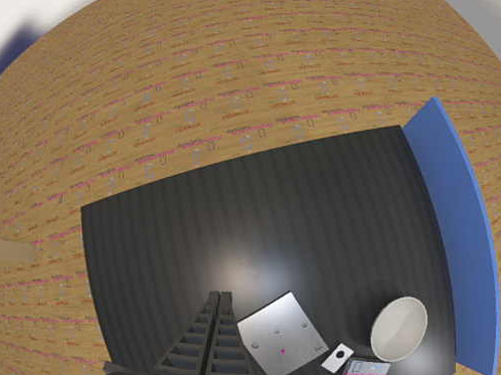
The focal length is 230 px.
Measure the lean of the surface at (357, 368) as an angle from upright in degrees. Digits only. 90
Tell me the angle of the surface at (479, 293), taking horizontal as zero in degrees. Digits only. 90
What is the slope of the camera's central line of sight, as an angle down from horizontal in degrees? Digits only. 73
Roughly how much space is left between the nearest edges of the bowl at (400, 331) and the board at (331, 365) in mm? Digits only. 42
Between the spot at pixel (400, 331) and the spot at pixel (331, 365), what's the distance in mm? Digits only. 183
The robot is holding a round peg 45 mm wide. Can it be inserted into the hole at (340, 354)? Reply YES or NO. NO
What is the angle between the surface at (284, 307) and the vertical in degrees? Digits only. 90
